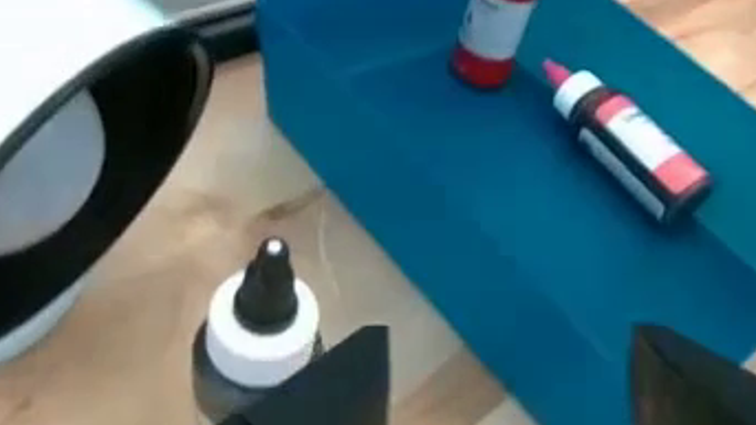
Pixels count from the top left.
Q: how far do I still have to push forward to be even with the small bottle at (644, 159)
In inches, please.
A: Roughly 10.4 inches.
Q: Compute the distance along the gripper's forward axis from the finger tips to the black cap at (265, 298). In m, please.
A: Roughly 0.049 meters.
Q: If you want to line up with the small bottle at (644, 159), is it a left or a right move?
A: Right.
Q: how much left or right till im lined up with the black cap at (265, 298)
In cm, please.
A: Left 5.2 centimeters.
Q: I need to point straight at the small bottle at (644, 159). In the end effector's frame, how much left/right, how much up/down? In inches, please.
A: Right 3.5 inches, then down 1.3 inches.
